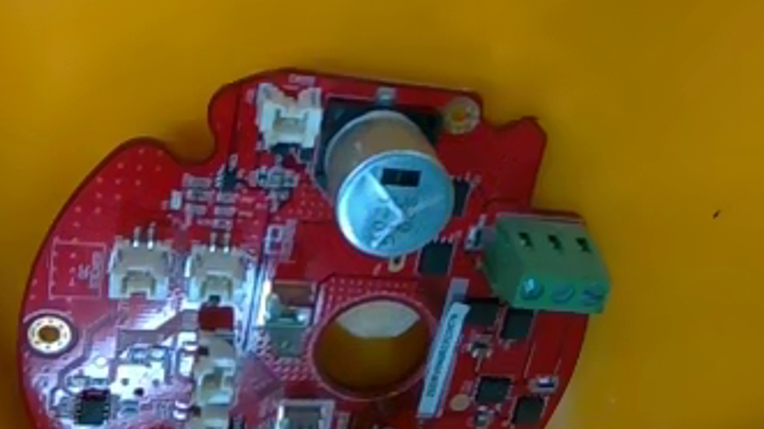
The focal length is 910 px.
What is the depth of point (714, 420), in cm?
16.9
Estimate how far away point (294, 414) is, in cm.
14.9
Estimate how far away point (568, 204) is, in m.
0.150
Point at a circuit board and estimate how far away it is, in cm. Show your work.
Pixel: (206, 317)
Edges: (34, 424), (536, 212)
Apparent span = sqrt((536 - 34)^2 + (424 - 212)^2) = 545 px
Physical span ≈ 8.5 cm
Depth = focal length * physical span / apparent span = 910 * 8.5 / 545 = 14.2 cm
